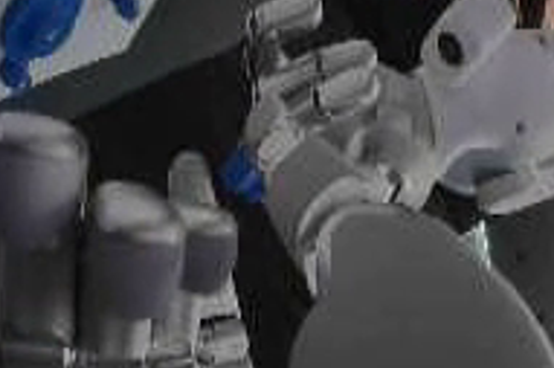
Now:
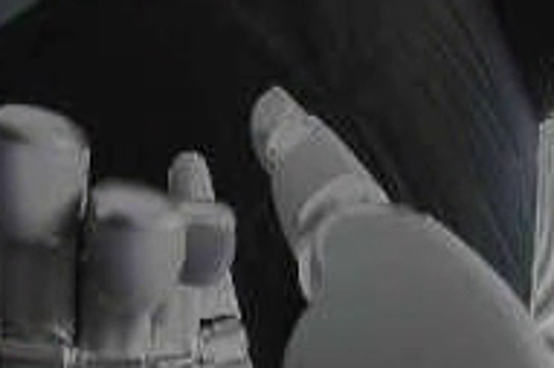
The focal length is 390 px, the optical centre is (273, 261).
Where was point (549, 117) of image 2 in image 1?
[466, 230]
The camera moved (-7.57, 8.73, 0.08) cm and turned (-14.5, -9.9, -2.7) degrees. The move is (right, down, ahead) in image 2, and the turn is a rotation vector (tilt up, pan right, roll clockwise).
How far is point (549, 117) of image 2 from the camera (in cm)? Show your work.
Same point in image 1: (466, 230)
Lens distortion: too large to triangulate
Depth by eye ≈ 261.9 cm
